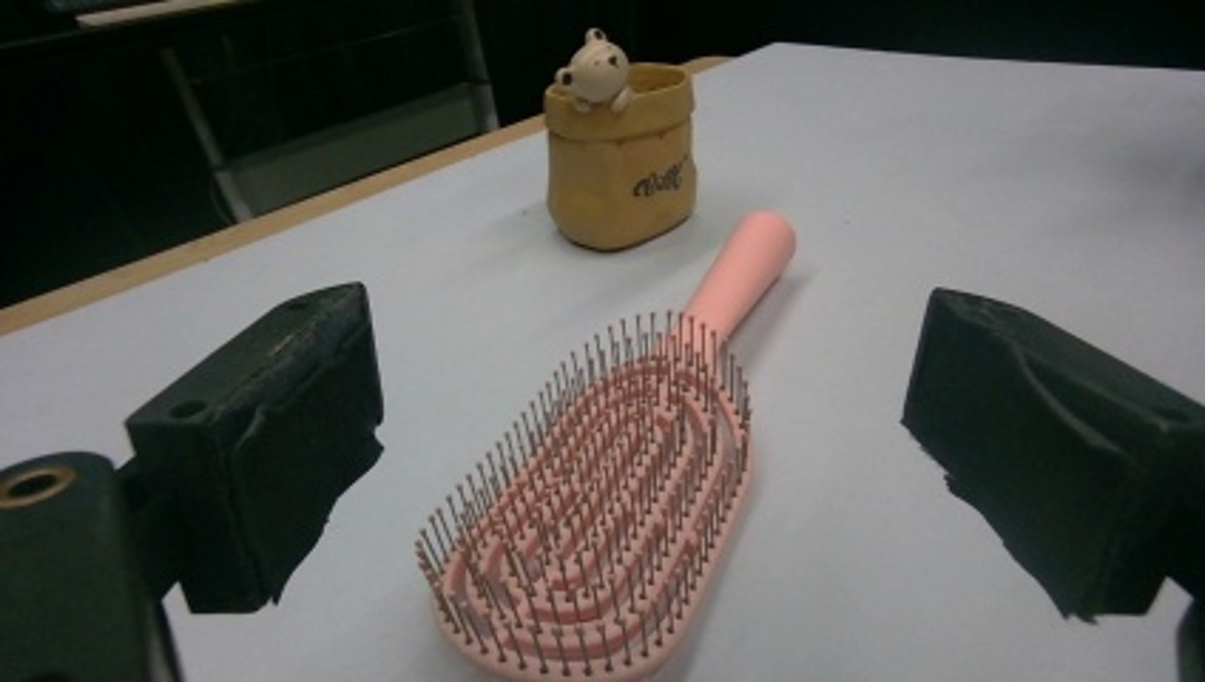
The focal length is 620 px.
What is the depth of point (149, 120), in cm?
136.0
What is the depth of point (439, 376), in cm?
26.2
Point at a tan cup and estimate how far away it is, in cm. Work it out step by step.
Pixel: (620, 163)
Edge pixels: (549, 156), (692, 156)
Apparent span = 692 - 549 = 143 px
Actual span ≈ 7.5 cm
Distance = focal length × actual span / apparent span = 620 × 7.5 / 143 = 32.5 cm
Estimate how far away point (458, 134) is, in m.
1.91
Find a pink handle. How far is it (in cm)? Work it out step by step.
Pixel: (760, 248)
Edge pixels: (718, 256), (762, 288)
Apparent span = √((762 - 718)² + (288 - 256)²) = 54 px
Actual span ≈ 2.3 cm
Distance = focal length × actual span / apparent span = 620 × 2.3 / 54 = 26.4 cm
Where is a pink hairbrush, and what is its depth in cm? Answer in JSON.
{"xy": [569, 544], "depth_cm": 16.2}
